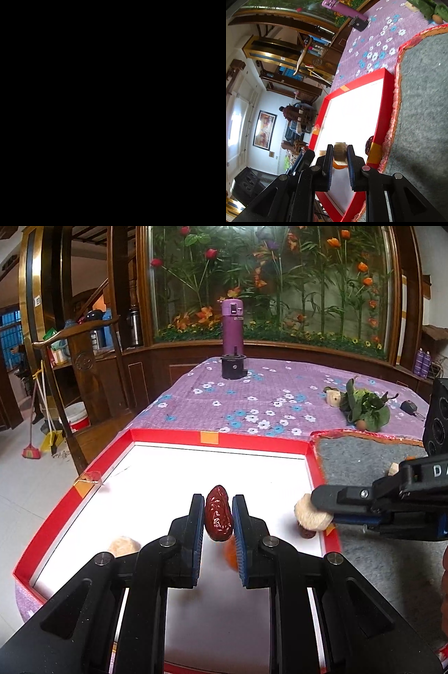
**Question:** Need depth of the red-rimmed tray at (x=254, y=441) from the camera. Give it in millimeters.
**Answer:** ~282 mm

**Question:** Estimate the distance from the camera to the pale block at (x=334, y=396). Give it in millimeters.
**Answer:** ~418 mm

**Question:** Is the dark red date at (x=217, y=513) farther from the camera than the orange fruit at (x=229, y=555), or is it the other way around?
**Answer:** the orange fruit

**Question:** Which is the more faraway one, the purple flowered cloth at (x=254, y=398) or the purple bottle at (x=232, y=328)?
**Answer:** the purple bottle

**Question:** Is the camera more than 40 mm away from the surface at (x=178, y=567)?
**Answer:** yes

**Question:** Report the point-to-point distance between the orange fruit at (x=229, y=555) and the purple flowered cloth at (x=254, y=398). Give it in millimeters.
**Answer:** ~365 mm

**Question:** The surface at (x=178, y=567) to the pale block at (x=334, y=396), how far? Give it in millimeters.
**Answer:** ~466 mm

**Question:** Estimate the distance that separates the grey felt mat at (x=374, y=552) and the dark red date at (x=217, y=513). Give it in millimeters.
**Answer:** ~169 mm

